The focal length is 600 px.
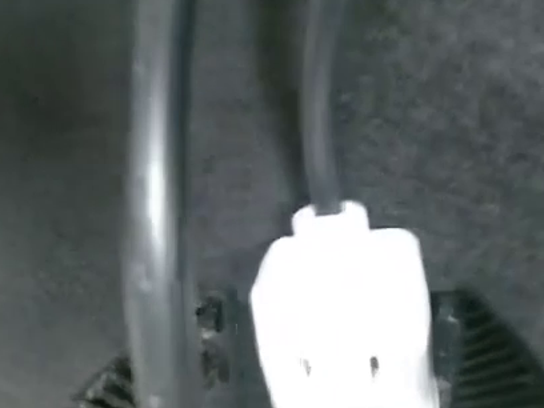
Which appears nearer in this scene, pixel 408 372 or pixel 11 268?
pixel 408 372

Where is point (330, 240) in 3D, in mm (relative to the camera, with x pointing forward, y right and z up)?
(101, 10, -6)

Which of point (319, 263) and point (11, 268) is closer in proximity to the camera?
point (319, 263)

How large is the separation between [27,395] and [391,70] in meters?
0.119

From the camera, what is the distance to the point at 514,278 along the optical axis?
0.113 metres

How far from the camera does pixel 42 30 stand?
0.105 meters

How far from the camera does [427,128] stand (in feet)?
0.335

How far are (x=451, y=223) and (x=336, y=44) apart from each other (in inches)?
1.52

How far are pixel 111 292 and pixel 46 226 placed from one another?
0.064 ft

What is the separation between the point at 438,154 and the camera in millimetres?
104

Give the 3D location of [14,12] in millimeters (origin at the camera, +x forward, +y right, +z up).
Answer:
(104, -43, 32)

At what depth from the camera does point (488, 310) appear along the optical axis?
111mm

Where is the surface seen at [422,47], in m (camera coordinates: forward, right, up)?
(0.096, 0.023, 0.024)

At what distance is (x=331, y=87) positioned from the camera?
10.0 cm

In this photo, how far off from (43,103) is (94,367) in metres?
0.065

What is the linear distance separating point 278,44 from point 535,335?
0.075 metres

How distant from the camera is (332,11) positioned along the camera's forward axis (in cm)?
9.3

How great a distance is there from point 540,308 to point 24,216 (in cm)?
10.4

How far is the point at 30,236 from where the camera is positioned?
0.127 metres

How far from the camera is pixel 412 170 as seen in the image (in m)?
0.106
